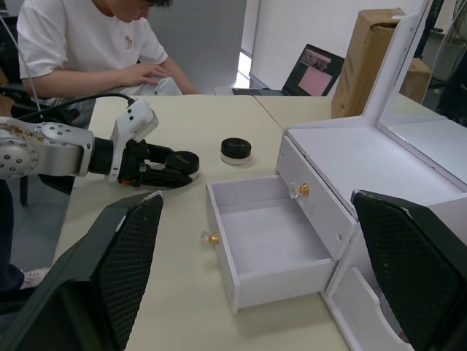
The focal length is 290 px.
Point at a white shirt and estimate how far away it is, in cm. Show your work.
Pixel: (66, 34)
Edge pixels: (18, 39), (150, 27)
Size in pixels = sqrt((150 - 18)**2 + (39 - 27)**2) = 133 px
Physical size ~ 38.3 cm
Distance = focal length * physical size / size in pixels = 290 * 38.3 / 133 = 83.5 cm
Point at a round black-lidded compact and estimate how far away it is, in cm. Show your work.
Pixel: (236, 150)
Edge pixels: (221, 151), (251, 151)
Size in pixels = 251 - 221 = 30 px
Physical size ~ 5.0 cm
Distance = focal length * physical size / size in pixels = 290 * 5.0 / 30 = 48.3 cm
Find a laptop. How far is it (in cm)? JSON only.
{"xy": [315, 73], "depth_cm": 108.5}
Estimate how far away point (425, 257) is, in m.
0.07
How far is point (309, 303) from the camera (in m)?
0.29
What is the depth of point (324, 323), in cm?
27.5
